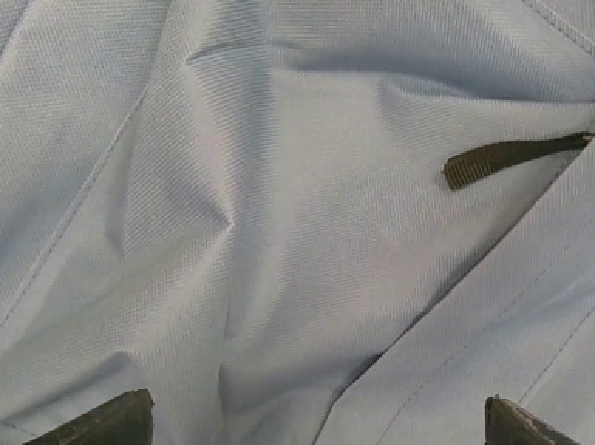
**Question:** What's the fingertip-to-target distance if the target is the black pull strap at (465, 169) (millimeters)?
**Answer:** 99 mm

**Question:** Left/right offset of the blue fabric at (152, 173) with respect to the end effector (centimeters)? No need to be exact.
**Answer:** Left by 5 cm

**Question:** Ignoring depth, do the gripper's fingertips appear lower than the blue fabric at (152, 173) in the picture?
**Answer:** Yes

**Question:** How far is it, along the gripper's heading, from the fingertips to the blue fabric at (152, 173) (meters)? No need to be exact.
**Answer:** 0.08 m

